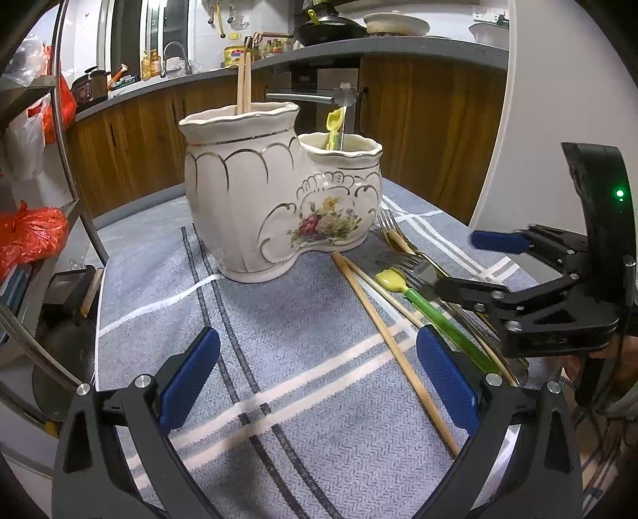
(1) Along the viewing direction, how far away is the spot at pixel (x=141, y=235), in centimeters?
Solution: 108.1
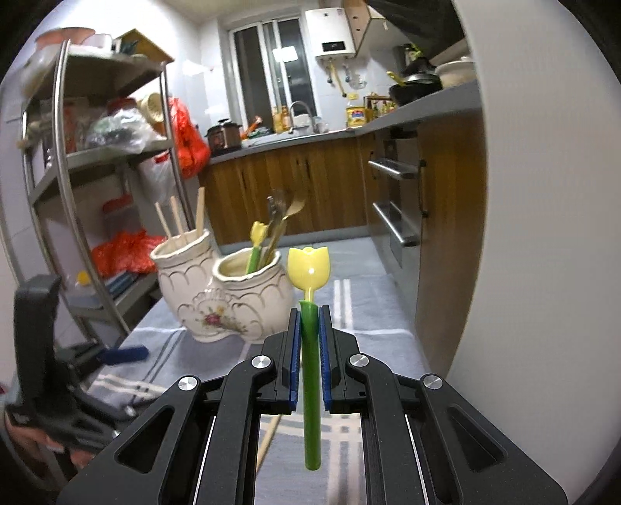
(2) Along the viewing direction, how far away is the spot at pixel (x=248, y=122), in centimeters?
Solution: 202.2
